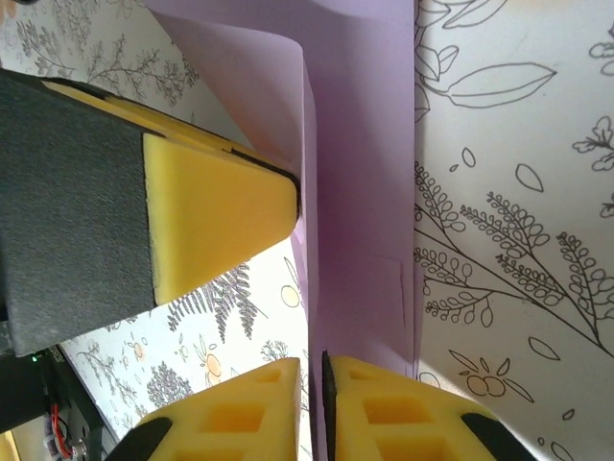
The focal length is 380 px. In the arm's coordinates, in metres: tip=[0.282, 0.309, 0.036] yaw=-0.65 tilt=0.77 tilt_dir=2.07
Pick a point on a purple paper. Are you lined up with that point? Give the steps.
Purple paper: pixel (346, 38)
Where the gripper would land if lowered vertically: (363, 342)
Gap right in the picture ≈ -0.004 m
Gap up in the picture ≈ 0.084 m
Picture right, in the arm's axes = (cos(yaw), sin(yaw)) = (cos(-0.65), sin(-0.65)) = (0.796, -0.605)
Picture up, in the arm's axes = (-sin(yaw), cos(yaw)) = (0.605, 0.796)
Move = gap right * picture right + gap up * picture up = -0.004 * (0.796, -0.605) + 0.084 * (0.605, 0.796) = (0.048, 0.069) m
New position = tip + move = (0.282, 0.309) + (0.048, 0.069) = (0.330, 0.378) m
Distance to move = sqrt(0.048^2 + 0.069^2) = 0.084 m
Lined up (within 0.02 m)? 0.084 >= 0.02, so no
